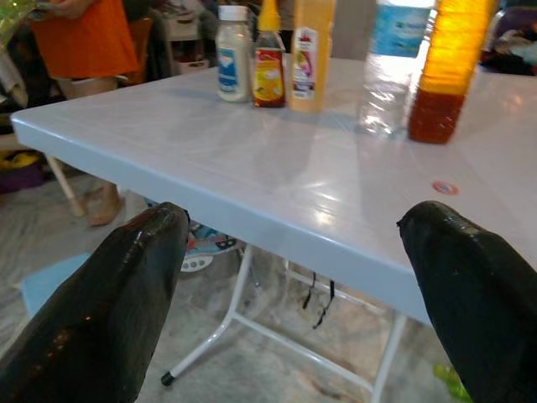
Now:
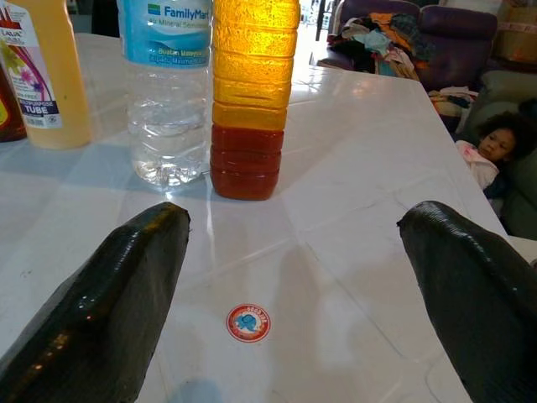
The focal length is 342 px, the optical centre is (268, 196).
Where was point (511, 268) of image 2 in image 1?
on the gripper
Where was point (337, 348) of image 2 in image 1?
out of view
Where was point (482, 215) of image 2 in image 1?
out of view
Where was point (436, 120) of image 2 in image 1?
out of view
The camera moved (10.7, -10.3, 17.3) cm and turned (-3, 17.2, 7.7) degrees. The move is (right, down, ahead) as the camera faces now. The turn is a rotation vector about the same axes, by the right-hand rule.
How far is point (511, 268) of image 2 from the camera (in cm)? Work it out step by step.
Match in image 1: it moves with the camera, so can't triangulate
Depth by eye ≈ 6.5 cm
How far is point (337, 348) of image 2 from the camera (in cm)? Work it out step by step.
Match in image 1: out of view, so can't triangulate
Depth by eye ≈ 17.4 cm
